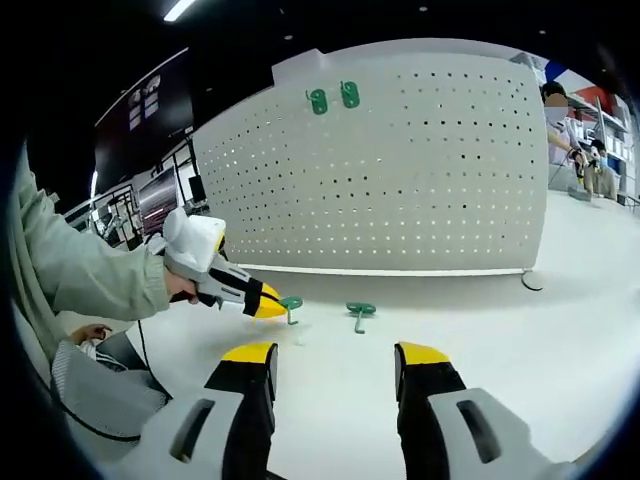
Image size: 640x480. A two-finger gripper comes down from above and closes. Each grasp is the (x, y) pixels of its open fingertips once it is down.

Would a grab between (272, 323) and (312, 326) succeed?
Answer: No

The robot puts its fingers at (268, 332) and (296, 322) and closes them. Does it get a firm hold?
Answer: No

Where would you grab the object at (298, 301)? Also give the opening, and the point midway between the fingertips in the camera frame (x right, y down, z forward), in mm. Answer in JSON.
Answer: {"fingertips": [[277, 315], [315, 315]], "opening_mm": 62, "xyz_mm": [-55, 103, 302]}

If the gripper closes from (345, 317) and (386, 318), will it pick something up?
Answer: Yes

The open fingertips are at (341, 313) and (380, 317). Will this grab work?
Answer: Yes

